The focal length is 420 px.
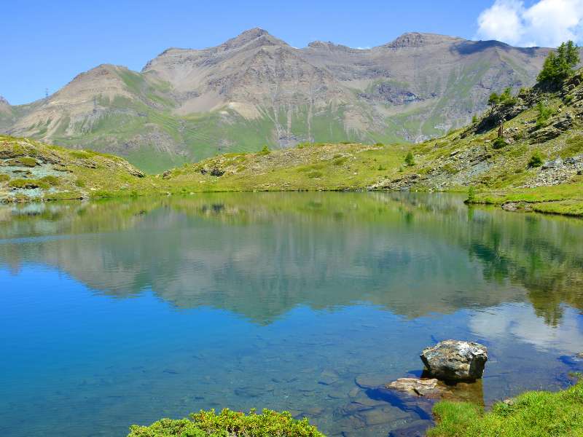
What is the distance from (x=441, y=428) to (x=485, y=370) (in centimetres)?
790

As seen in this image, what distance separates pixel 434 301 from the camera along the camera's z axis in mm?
40312

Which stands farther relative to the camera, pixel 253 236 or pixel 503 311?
pixel 253 236

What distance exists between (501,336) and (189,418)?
22.9 metres

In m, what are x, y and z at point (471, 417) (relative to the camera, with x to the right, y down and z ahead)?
(8.43, 9.36, 19.92)

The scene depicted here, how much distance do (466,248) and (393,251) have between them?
11467mm

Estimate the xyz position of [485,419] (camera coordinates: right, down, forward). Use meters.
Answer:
(8.80, 9.13, 19.23)

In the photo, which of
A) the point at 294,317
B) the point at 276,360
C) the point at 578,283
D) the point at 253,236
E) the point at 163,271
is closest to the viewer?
the point at 276,360

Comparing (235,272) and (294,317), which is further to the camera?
(235,272)

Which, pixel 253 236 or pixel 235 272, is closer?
pixel 235 272

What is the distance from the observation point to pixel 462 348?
25.1 meters

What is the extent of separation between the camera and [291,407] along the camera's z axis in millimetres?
22250

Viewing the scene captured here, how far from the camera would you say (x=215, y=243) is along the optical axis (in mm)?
72750

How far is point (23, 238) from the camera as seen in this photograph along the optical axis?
3123 inches

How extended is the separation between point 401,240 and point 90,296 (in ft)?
159

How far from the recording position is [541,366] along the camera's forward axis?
84.7 feet

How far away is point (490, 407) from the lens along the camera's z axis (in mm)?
21422

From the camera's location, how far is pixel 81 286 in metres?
48.7

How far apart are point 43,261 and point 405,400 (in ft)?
189

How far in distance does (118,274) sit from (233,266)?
14.4 metres

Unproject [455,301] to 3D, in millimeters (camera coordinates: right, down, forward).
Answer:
(15697, 7901, 40531)

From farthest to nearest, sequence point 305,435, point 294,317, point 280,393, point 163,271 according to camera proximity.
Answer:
point 163,271 → point 294,317 → point 280,393 → point 305,435

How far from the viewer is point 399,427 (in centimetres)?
2017
